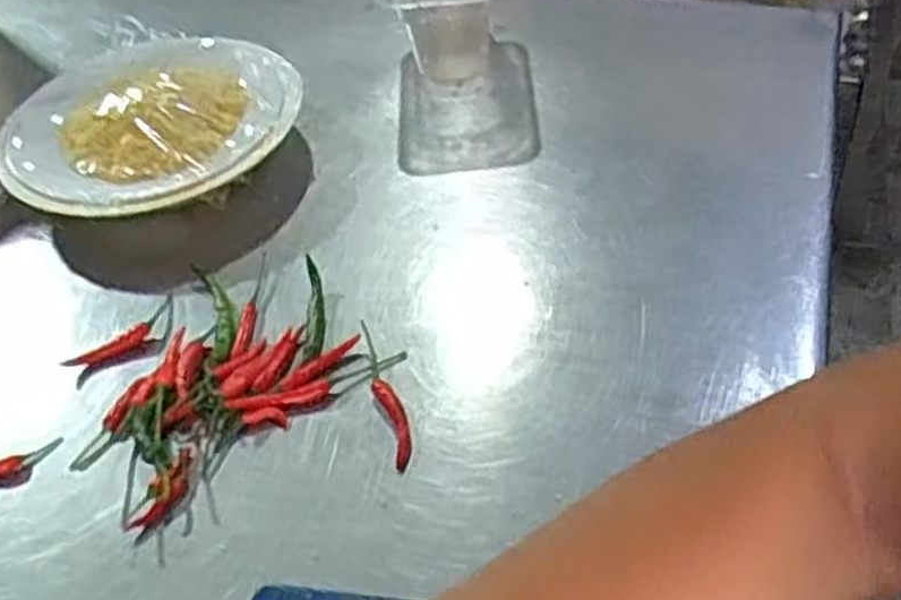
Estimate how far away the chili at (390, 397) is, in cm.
54.1
